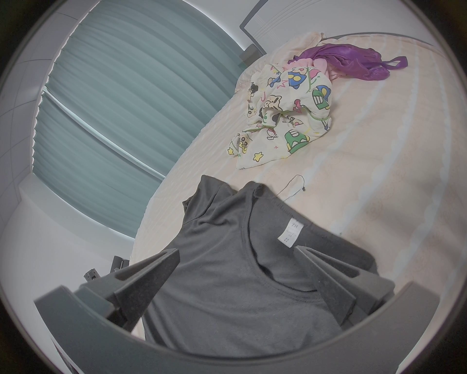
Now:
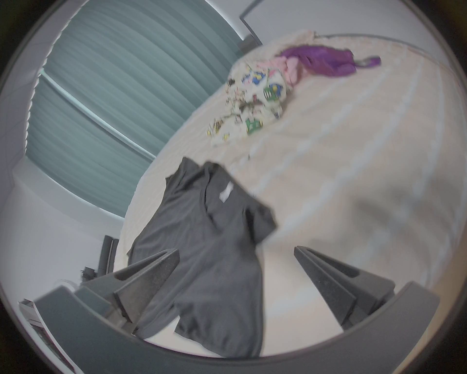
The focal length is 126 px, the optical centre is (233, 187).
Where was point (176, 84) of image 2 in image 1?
[182, 101]
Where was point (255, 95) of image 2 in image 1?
[297, 100]
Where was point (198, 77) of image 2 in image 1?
[204, 92]
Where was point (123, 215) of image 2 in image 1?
[134, 236]
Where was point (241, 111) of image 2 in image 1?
[276, 122]
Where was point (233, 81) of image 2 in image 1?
[256, 87]
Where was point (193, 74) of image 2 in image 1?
[198, 90]
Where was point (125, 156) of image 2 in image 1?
[133, 176]
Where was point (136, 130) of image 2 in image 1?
[144, 150]
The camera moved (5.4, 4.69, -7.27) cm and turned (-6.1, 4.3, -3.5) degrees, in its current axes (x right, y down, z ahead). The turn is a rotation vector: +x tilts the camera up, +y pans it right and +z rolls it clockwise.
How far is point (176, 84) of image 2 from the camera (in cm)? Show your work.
Same point in image 1: (182, 101)
Lens distortion: too large to triangulate
Depth ~ 107.4 cm
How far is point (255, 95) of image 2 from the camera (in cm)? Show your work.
Same point in image 1: (297, 100)
Lens distortion: too large to triangulate
Depth ~ 22.8 cm
